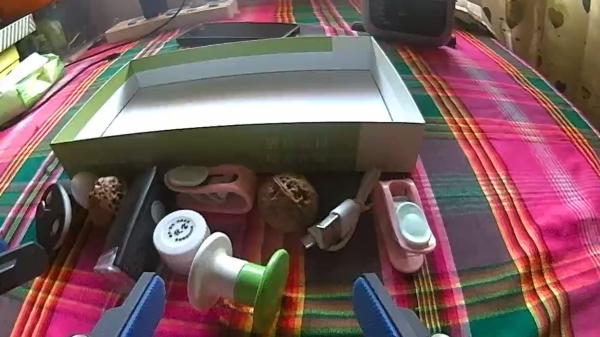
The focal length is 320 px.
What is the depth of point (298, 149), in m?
0.170
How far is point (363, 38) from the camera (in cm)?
24.6
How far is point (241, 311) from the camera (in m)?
0.131
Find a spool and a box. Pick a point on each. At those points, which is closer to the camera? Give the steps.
Spool: at (219, 274), depth ≈ 11.7 cm
Box: at (288, 103), depth ≈ 24.1 cm
Depths: 11.7 < 24.1
Closer to the camera: spool
